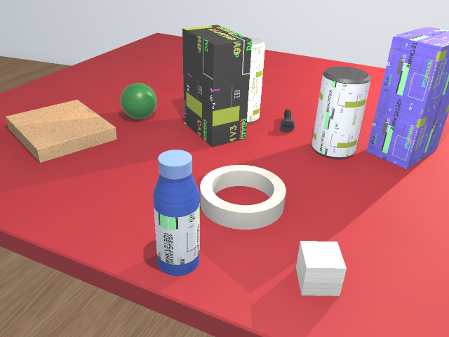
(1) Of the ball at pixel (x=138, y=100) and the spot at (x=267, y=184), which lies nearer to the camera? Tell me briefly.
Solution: The closer one is the spot at (x=267, y=184).
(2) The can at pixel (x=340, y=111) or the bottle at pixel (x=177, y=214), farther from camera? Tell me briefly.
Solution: That's the can.
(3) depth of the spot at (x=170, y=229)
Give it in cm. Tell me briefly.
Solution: Its depth is about 39.4 centimeters.
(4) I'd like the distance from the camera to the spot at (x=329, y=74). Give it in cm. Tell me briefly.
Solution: The depth is 59.1 centimeters.
